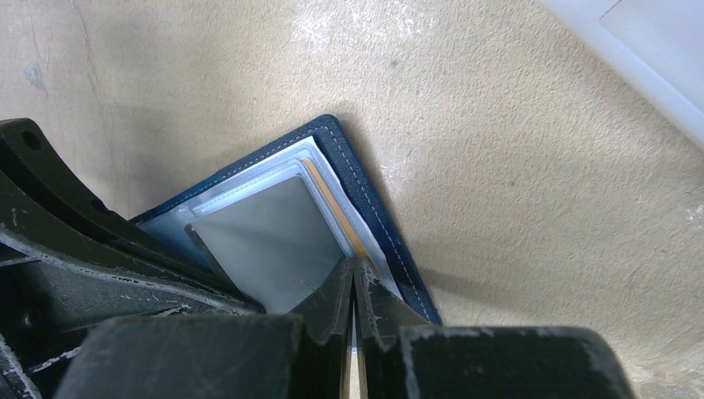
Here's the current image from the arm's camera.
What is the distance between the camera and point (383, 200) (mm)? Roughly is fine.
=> 142 mm.
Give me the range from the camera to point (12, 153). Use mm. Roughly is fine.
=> 121 mm.
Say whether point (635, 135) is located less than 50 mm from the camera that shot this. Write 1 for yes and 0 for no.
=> 0
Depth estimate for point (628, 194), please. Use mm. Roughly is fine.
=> 108 mm.
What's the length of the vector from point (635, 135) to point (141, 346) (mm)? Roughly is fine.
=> 125 mm.
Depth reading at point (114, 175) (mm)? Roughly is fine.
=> 205 mm.
